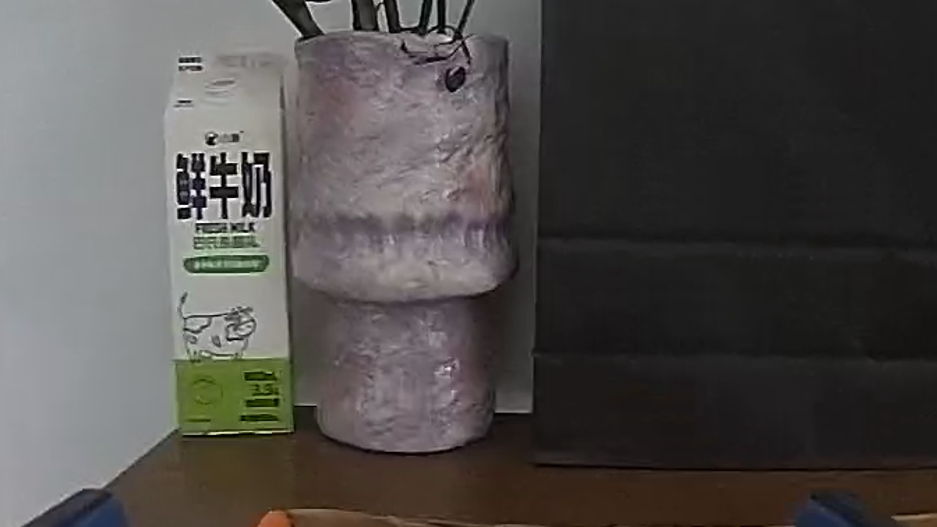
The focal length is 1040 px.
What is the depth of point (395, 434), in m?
0.60
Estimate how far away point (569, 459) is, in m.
0.58
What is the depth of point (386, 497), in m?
0.54
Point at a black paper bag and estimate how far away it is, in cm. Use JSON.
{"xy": [763, 73], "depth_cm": 55.1}
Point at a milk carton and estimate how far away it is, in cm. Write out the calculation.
Position in the image: (229, 105)
Endpoints: (223, 54), (233, 432)
Size in the image = √((233 - 223)² + (432 - 54)²) = 378 px
Physical size ≈ 23.4 cm
Distance from the camera = focal length × physical size / size in the image = 1040 × 23.4 / 378 = 64.4 cm
